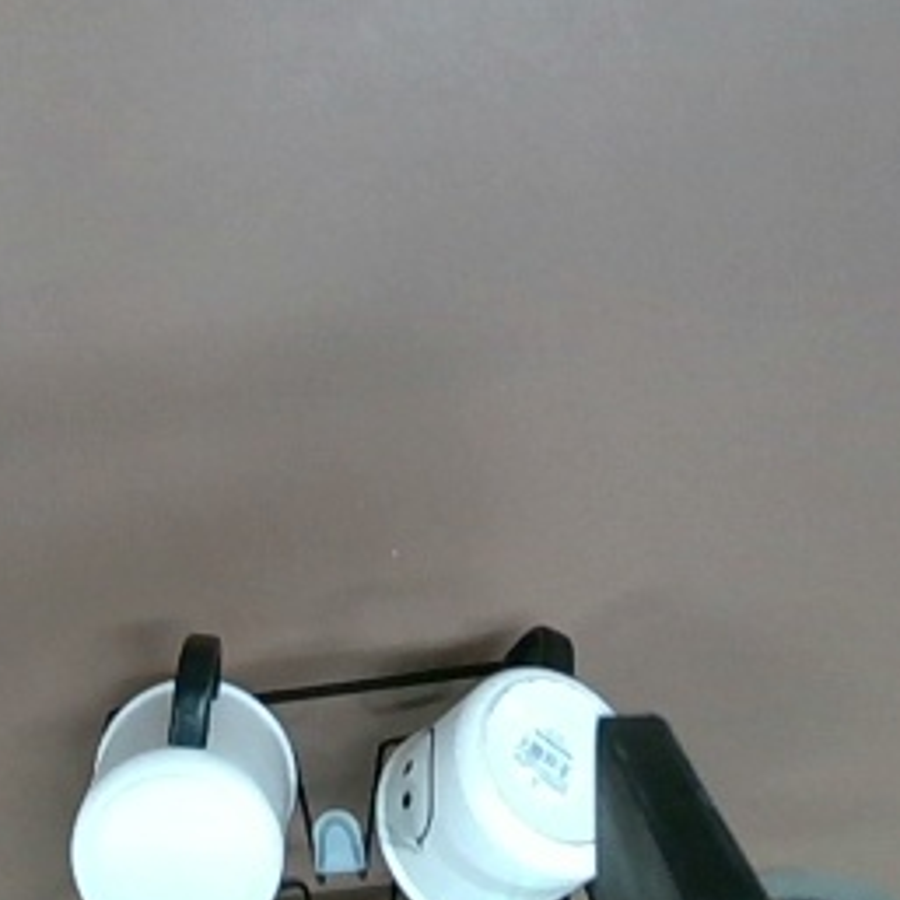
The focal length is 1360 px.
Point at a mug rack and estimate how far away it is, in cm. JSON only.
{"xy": [337, 838], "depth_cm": 57.5}
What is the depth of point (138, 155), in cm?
67.1
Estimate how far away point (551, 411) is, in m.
0.682
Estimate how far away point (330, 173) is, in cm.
67.1
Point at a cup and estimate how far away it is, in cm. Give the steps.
Pixel: (190, 803)
Opposite edges: (95, 770), (286, 829)
Size in the image = sqrt((286 - 95)**2 + (829 - 770)**2) = 200 px
True size ~ 8.3 cm
Distance = focal length * true size / size in the image = 1360 * 8.3 / 200 = 56.4 cm
